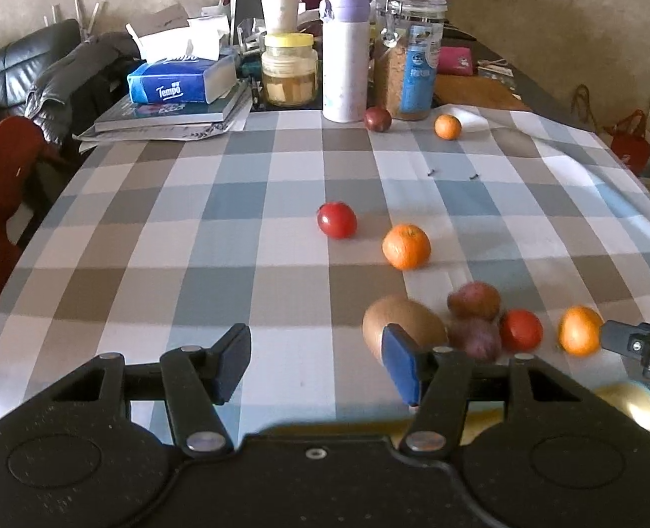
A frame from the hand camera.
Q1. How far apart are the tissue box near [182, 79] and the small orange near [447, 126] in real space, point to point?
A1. 16.0 in

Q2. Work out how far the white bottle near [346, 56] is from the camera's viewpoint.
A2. 17.6 in

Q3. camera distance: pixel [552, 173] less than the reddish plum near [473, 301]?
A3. No

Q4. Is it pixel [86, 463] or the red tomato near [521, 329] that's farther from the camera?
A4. The red tomato near [521, 329]

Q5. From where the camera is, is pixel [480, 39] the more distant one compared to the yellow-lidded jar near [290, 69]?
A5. Yes

